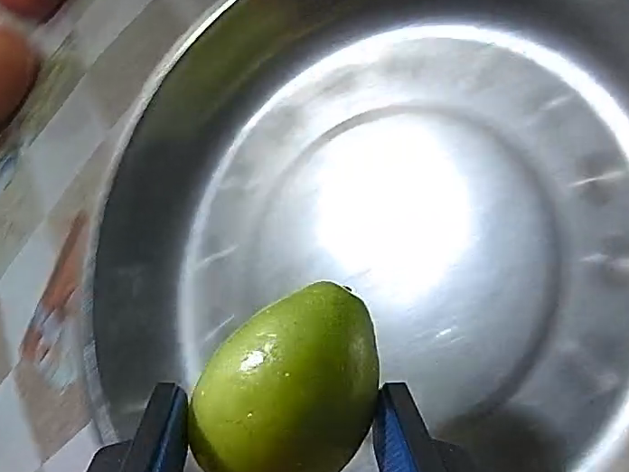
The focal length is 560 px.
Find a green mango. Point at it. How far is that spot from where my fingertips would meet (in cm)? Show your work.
Where the fingertips would meet: pixel (279, 409), depth ≈ 12.9 cm
Green mango: pixel (285, 399), depth ≈ 10.8 cm
Ahead = object depth - fingertip depth = 10.8 - 12.9 = -2.1 cm
Right of the fingertips ≈ 0.1 cm
Down from the fingertips ≈ -0.8 cm
Distance = sqrt(ahead^2 + right^2 + down^2) = sqrt((-2.1)^2 + 0.1^2 + (-0.8)^2) = 2.2 cm
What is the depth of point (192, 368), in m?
0.211
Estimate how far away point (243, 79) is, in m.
0.215
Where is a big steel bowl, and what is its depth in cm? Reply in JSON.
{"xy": [460, 121], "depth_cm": 17.2}
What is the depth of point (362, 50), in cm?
19.7
